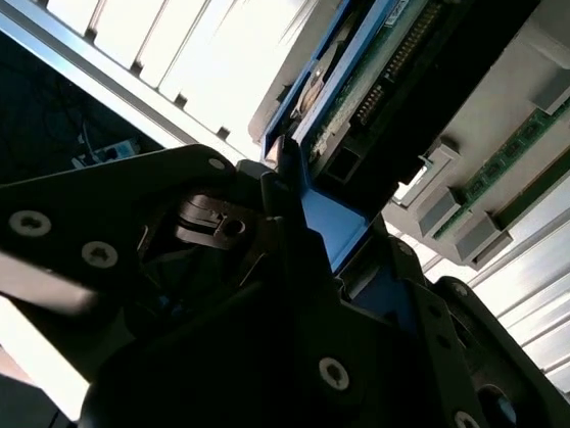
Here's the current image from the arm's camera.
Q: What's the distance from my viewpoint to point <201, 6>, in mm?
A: Approximately 268 mm
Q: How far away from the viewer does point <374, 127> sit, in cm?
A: Approximately 12.0 cm
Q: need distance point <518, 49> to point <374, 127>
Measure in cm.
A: Approximately 18.7 cm
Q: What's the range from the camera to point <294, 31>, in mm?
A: Approximately 268 mm
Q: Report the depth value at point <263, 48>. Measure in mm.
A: Approximately 276 mm
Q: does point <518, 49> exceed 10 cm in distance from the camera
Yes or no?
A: Yes
